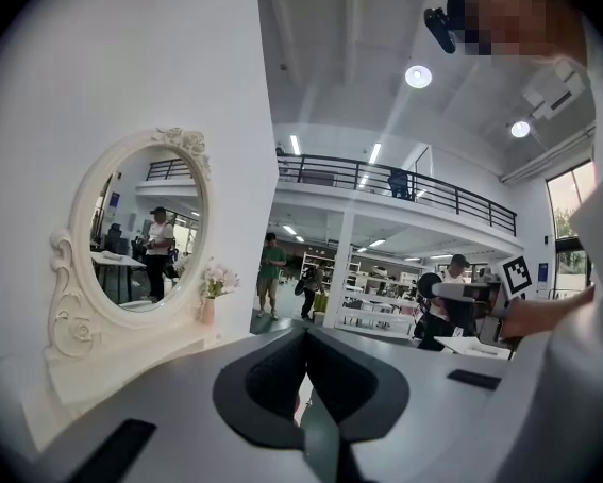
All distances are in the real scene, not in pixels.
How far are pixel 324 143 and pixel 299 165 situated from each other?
1.734 metres

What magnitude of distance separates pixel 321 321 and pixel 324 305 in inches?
15.48

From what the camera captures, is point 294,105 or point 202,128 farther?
point 294,105

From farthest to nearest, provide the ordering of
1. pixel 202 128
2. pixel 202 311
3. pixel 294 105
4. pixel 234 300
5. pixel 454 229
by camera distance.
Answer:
pixel 294 105
pixel 454 229
pixel 234 300
pixel 202 311
pixel 202 128

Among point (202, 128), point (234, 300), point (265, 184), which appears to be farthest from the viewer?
point (265, 184)

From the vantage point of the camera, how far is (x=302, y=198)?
3275 mm

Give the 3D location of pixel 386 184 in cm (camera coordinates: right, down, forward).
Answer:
(198.9, -135.7, 341.9)

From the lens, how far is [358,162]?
3.385m

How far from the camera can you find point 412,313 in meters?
3.211

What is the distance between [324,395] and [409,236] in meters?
4.557

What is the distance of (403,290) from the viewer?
3.357 meters

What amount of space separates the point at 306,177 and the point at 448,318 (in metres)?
3.672

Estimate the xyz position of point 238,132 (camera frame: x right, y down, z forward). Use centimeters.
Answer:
(-33.5, -58.5, 74.4)

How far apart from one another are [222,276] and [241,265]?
431 millimetres

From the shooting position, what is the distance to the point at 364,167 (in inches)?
136.18

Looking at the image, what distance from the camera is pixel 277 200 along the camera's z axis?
3.371 metres

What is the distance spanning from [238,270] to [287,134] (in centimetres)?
489.4

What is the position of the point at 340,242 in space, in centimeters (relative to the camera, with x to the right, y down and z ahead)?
(75.8, 0.7, 304.5)

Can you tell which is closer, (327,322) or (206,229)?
(206,229)

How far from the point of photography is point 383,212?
303.6 cm

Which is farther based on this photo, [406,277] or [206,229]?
[406,277]

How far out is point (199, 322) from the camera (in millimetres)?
625

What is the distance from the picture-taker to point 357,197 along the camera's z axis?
3.072 metres
